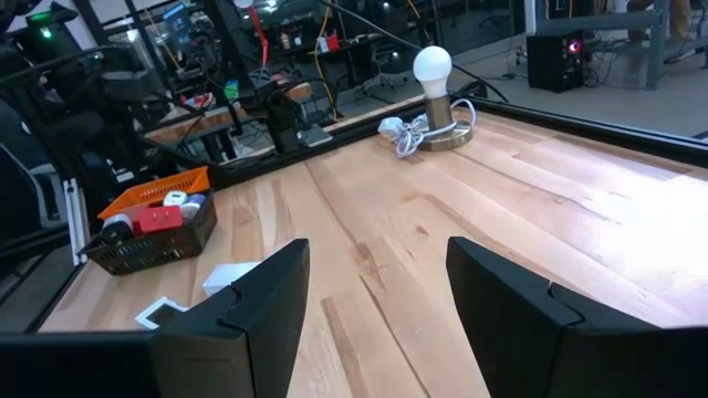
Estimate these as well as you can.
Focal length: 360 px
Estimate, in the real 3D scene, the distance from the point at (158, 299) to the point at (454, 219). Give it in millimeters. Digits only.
346

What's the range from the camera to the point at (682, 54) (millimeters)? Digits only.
2844

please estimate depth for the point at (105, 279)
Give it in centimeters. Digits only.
48.7

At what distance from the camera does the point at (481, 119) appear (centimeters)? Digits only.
65.7

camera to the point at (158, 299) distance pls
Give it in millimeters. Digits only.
411

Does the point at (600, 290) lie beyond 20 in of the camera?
No.

